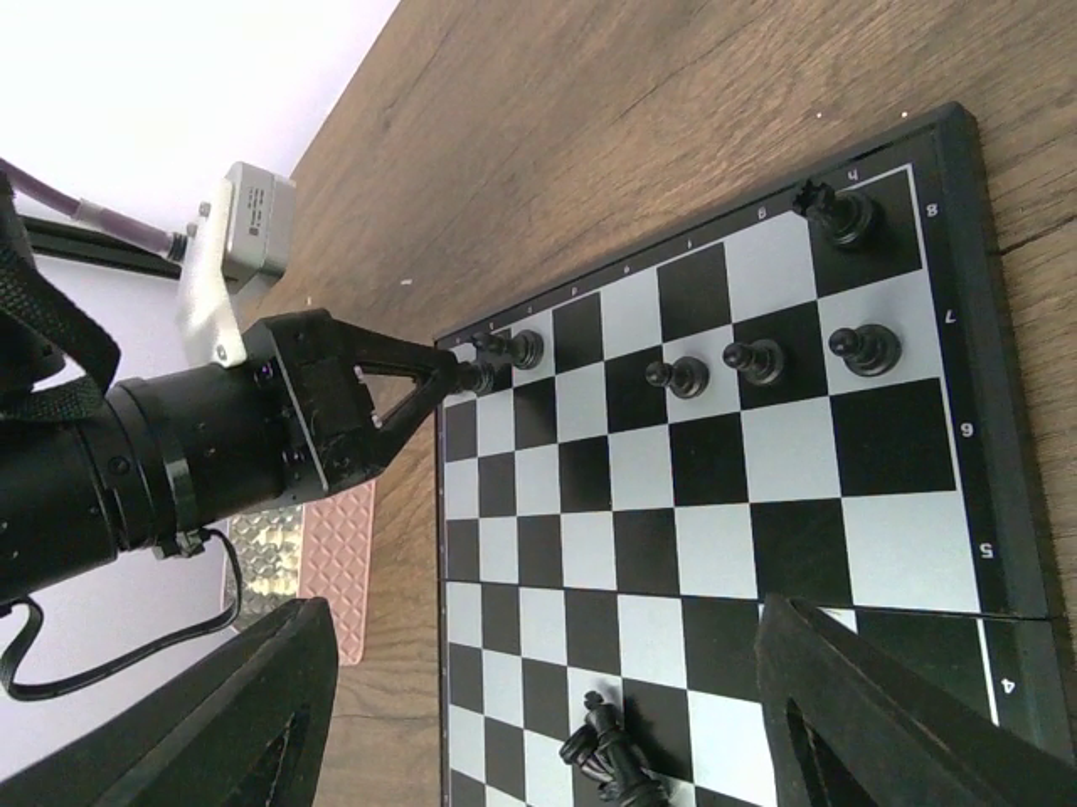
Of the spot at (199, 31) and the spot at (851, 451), the spot at (851, 451) is lower.
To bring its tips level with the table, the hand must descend 6.0 in.
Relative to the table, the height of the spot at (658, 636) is 0.7 in.
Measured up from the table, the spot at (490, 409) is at 0.6 in.
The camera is 8.5 in above the table.
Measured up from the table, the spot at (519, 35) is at 0.0 in.
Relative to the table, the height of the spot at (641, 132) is 0.0 in.
